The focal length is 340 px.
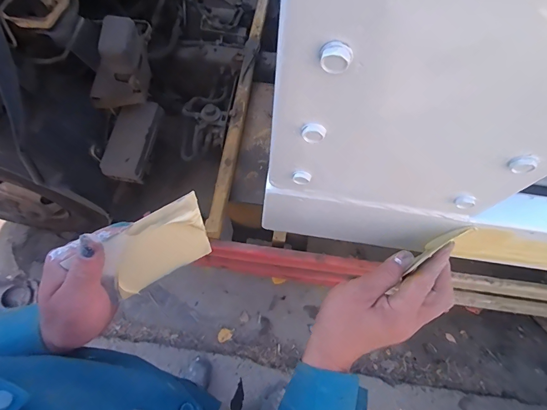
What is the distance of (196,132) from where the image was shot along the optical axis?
1172mm

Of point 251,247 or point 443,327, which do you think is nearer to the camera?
point 251,247

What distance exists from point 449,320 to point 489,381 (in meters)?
0.27

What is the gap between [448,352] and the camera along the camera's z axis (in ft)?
4.81

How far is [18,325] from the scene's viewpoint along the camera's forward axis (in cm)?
33.0

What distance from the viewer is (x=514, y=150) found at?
0.21 metres

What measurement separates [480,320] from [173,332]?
137.4 cm

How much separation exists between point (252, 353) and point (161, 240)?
1.26m

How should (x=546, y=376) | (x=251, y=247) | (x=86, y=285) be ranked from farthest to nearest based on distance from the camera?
1. (x=546, y=376)
2. (x=251, y=247)
3. (x=86, y=285)

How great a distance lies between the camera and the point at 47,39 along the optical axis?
872 mm

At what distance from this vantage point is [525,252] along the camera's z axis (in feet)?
1.21

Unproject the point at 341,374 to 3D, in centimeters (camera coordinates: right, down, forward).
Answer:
(6.9, 17.5, 34.4)

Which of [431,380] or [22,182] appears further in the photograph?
[431,380]

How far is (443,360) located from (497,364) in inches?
8.51

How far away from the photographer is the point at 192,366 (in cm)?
137.2

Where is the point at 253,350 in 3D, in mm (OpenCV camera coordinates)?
(-85, 627, 1439)

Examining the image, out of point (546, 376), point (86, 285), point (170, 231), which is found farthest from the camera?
point (546, 376)

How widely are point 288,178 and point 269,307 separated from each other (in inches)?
51.93

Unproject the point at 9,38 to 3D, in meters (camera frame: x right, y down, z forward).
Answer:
(-0.615, -0.389, 0.782)

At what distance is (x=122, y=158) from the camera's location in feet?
3.53

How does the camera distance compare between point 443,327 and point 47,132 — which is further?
point 443,327

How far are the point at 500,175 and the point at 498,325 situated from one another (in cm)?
159.1

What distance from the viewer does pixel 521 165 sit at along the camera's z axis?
221 millimetres
